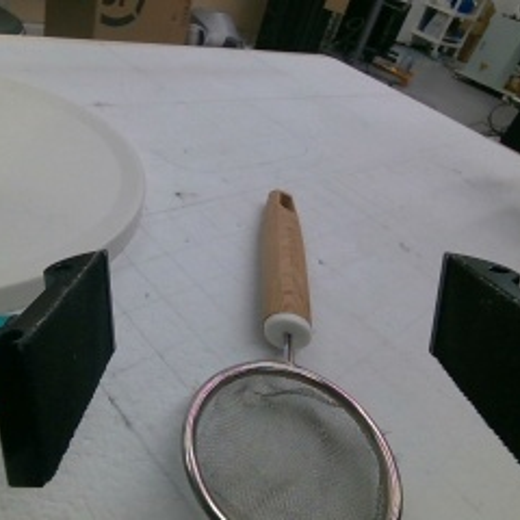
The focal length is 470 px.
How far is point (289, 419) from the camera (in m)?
0.17
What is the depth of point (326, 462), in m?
0.16
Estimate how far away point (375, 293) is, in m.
0.25
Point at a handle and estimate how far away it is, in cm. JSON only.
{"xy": [287, 293], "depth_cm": 20.0}
